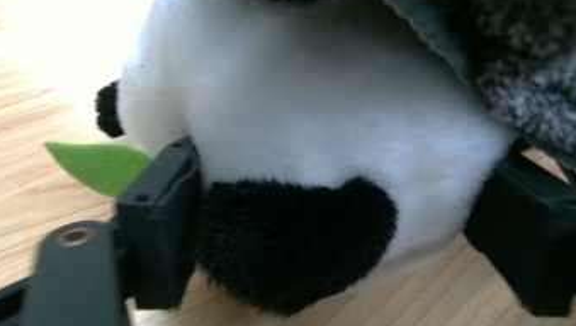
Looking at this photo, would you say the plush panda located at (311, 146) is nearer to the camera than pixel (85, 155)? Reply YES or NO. YES
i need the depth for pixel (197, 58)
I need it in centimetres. 10.0 cm
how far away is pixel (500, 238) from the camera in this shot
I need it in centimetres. 8.3 cm
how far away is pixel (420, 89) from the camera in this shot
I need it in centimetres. 8.1 cm
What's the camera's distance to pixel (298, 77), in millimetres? 89 mm
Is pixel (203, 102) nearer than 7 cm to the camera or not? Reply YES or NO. NO
